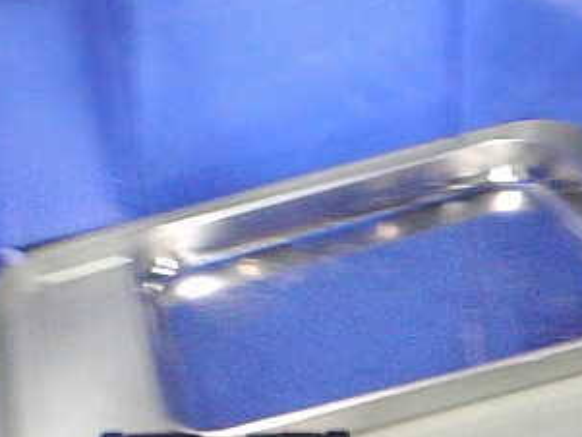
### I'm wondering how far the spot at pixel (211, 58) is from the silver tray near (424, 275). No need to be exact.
152 millimetres or so.

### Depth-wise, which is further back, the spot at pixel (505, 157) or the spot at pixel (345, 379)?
The spot at pixel (505, 157), by depth.

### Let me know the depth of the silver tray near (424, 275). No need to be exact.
The depth is 435 millimetres.

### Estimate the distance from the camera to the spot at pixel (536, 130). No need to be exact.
Depth: 512 millimetres.

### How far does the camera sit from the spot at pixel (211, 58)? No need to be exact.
The camera is 477 millimetres from the spot at pixel (211, 58).

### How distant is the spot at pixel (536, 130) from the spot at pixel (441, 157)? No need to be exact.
Looks like 54 millimetres.

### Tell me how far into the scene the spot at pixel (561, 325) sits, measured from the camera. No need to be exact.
Roughly 398 millimetres from the viewpoint.

